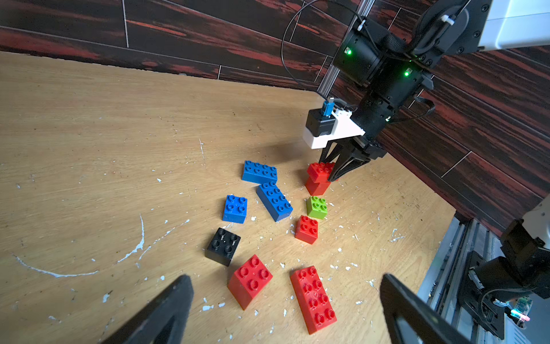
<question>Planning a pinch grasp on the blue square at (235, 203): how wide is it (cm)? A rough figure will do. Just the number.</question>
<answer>3</answer>
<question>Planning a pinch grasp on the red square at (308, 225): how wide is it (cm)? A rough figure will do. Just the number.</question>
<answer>3</answer>
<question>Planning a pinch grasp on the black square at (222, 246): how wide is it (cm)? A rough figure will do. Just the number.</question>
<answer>3</answer>
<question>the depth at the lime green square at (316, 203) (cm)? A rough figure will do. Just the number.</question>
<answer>34</answer>
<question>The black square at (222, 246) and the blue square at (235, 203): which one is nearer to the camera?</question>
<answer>black square</answer>
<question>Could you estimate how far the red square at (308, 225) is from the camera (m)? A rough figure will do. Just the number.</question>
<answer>0.31</answer>
